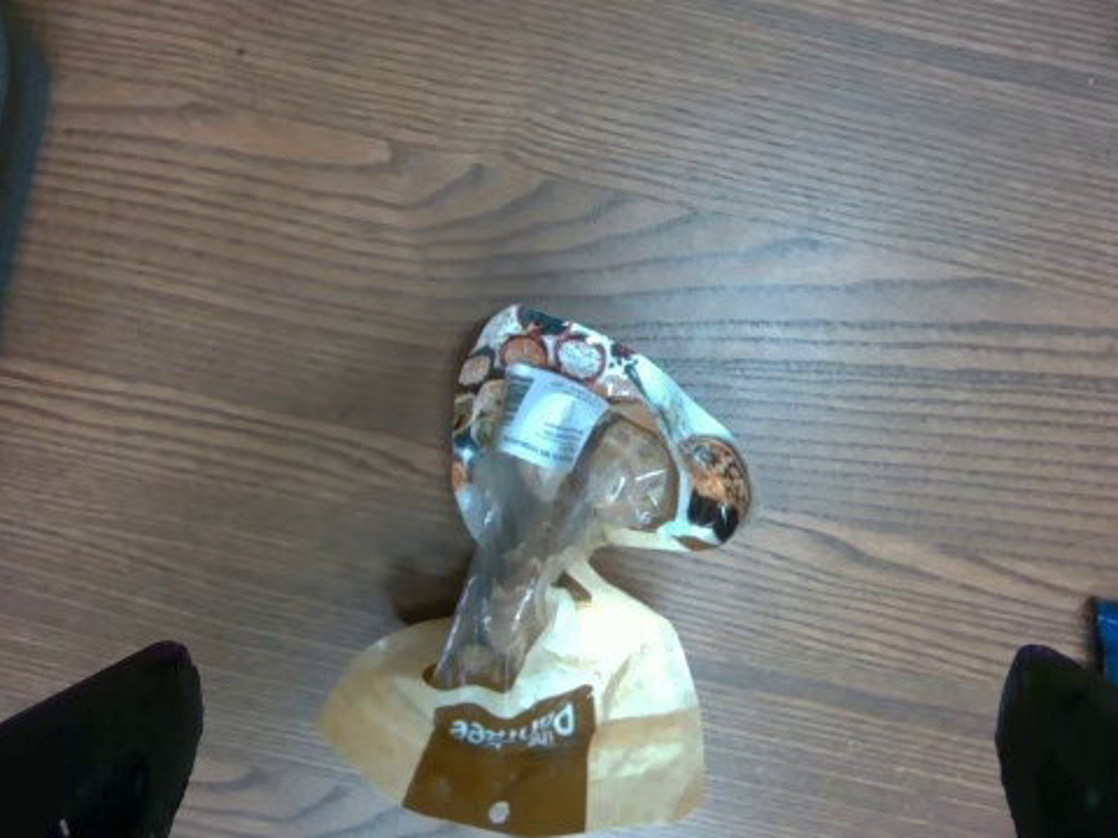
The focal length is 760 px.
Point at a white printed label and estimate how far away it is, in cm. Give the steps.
Pixel: (550, 415)
Opposite edges: (535, 464), (560, 375)
Size in pixels = sqrt((560 - 535)^2 + (464 - 375)^2) = 92 px
Actual size ≈ 3.7 cm
Distance from the camera = focal length * actual size / size in pixels = 760 * 3.7 / 92 = 30.6 cm
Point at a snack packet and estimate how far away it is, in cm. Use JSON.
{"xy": [508, 713], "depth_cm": 28.9}
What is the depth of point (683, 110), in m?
0.320
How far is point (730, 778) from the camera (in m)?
0.345
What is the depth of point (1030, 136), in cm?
32.3
